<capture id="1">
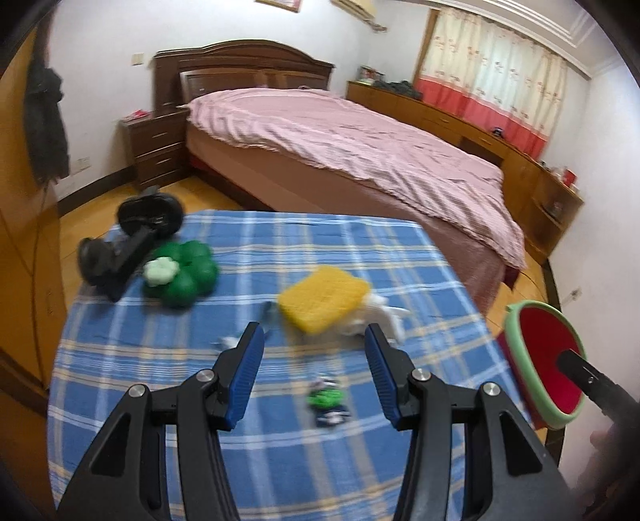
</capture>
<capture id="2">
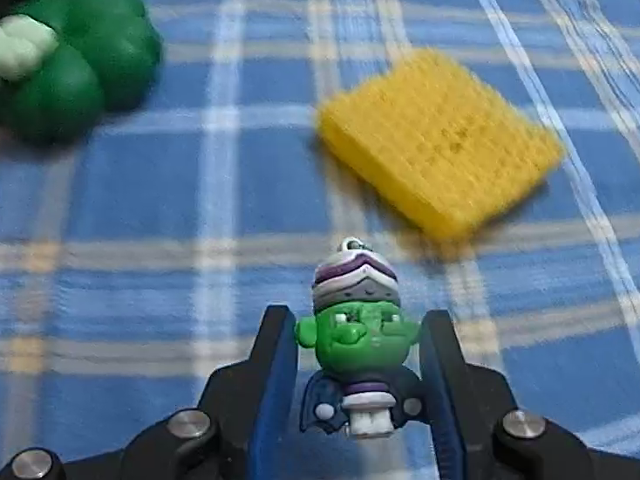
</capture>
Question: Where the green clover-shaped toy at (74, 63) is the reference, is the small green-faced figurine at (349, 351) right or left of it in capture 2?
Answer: Right

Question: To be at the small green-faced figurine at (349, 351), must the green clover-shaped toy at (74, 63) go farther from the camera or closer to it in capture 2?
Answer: Closer

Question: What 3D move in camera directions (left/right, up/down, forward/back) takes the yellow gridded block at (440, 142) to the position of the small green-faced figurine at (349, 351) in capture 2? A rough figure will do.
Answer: Left 3cm / down 5cm / back 10cm

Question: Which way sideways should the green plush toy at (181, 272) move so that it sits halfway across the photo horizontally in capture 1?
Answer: Right

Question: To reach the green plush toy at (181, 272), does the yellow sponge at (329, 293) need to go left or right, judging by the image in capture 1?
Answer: Left

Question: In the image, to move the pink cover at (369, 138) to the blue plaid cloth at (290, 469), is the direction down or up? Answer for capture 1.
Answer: Down

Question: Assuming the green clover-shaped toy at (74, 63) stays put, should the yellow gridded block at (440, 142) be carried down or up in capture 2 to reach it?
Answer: Up

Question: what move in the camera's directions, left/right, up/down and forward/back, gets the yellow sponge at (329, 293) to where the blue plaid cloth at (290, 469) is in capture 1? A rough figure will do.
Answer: Left 3cm / down 14cm / back 9cm

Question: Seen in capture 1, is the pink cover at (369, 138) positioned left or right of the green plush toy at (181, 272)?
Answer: Right

